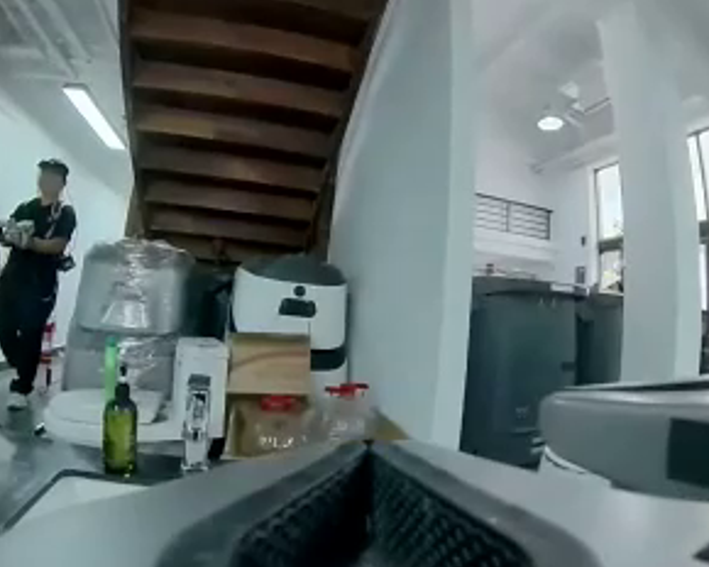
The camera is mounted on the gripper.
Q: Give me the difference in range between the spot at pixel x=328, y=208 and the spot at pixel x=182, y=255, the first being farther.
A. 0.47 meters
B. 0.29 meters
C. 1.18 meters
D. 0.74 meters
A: C
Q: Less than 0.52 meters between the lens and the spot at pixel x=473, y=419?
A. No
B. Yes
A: A
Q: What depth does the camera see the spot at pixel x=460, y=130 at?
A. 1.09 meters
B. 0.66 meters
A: A
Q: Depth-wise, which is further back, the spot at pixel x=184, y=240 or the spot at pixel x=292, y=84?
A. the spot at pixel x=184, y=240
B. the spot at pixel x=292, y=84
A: A
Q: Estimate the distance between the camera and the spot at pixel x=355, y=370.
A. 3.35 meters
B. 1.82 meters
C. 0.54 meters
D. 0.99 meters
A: B
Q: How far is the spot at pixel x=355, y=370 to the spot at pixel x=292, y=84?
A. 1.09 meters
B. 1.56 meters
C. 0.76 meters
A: B
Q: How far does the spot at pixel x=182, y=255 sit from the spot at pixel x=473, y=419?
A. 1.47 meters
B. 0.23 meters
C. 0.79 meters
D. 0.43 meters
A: A
